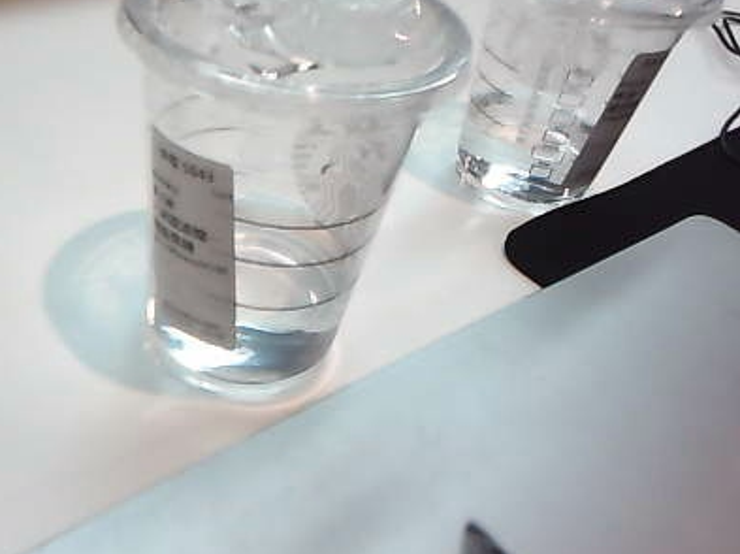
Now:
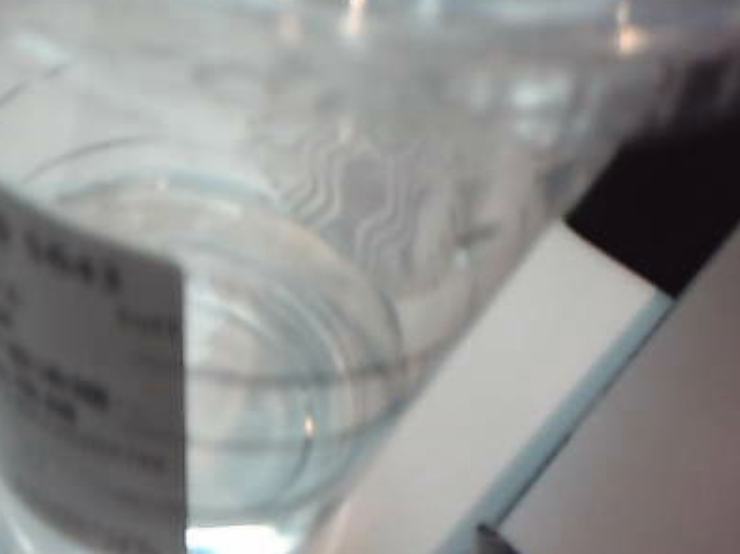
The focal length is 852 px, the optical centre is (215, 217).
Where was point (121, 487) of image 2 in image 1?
[209, 288]
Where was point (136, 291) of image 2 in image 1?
[218, 181]
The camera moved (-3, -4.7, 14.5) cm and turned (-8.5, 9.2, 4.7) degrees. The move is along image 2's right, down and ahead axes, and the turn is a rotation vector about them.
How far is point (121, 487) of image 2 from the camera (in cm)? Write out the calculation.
Match in image 1: (209, 288)
Lens distortion: small
Corrected for the turn = (209, 288) rotated by (8.5, -9.2, -4.7) degrees = (72, 167)
Parallax in y = 167 − 487 = -320 px
Pixels from centre = 167 − 217 = -50 px
Depth = (focal length × move down − pixels from centre × move ahead) / parallax = (852 × (-4.7) − (-50) × 14.5) / (-320) = (-4004.4 − (-725)) / (-320) = -3279.4 / (-320) = 10.2 cm
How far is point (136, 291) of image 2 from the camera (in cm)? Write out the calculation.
Match in image 1: (218, 181)
Lens distortion: small
Corrected for the turn = (218, 181) rotated by (8.5, -9.2, -4.7) degrees = (70, 57)
Parallax in y = 57 − 291 = -234 px
Pixels from centre = 57 − 217 = -160 px
Depth = (focal length × move down − pixels from centre × move ahead) / parallax = (852 × (-4.7) − (-160) × 14.5) / (-234) = (-4004.4 − (-2320)) / (-234) = -1684.4 / (-234) = 7.2 cm
